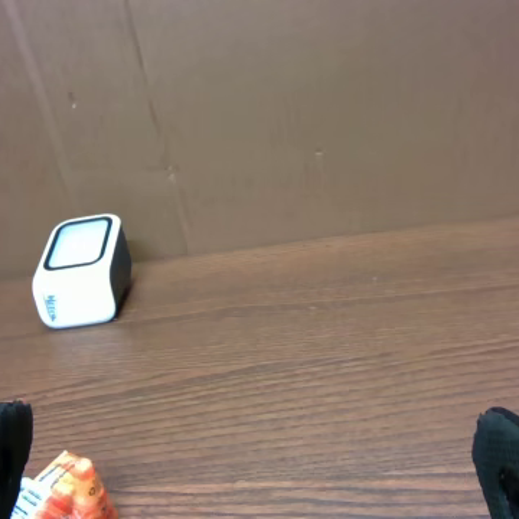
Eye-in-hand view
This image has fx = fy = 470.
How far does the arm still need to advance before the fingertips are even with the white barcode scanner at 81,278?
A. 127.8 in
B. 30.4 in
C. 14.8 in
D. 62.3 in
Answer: C.
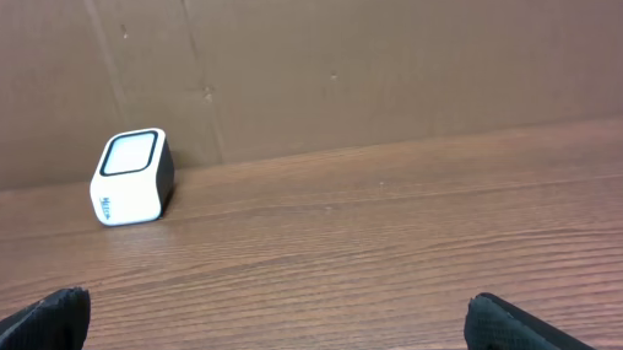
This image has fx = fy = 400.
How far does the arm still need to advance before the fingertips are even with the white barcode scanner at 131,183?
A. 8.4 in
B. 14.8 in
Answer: B.
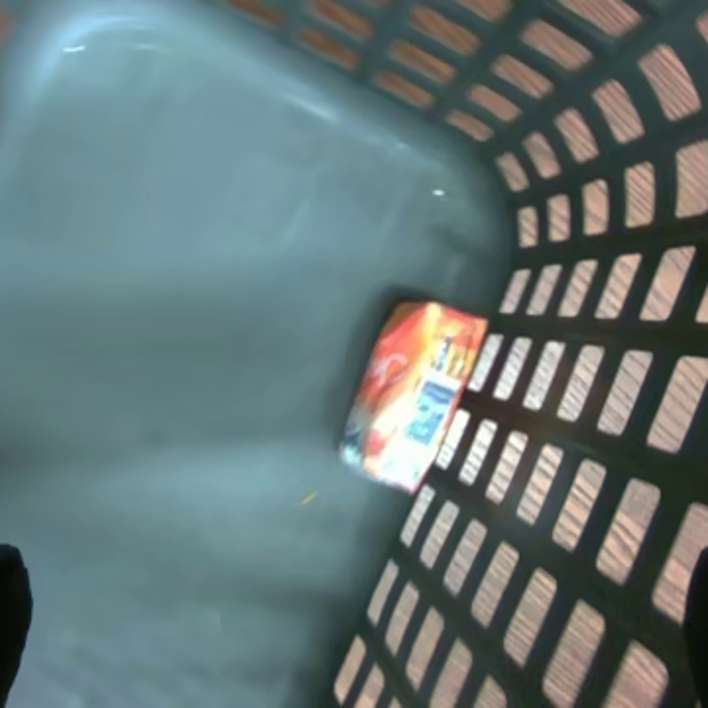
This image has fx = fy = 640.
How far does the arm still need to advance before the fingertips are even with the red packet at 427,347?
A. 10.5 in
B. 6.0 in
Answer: B.
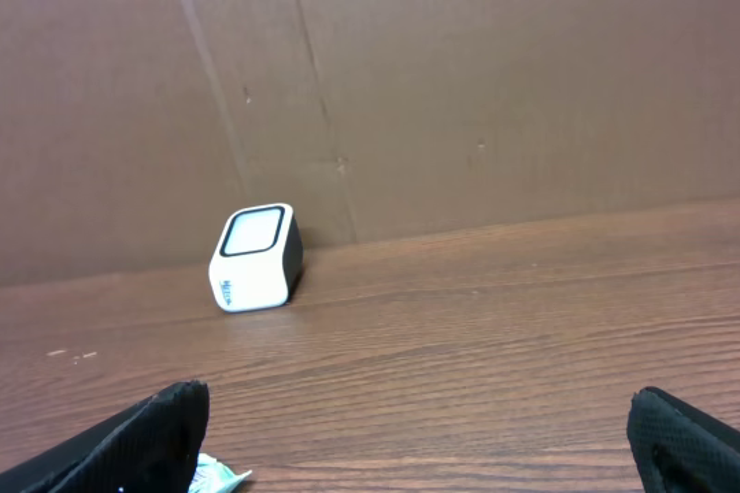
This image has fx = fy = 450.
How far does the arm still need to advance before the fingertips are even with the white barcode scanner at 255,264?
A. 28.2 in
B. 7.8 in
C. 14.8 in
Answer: C.
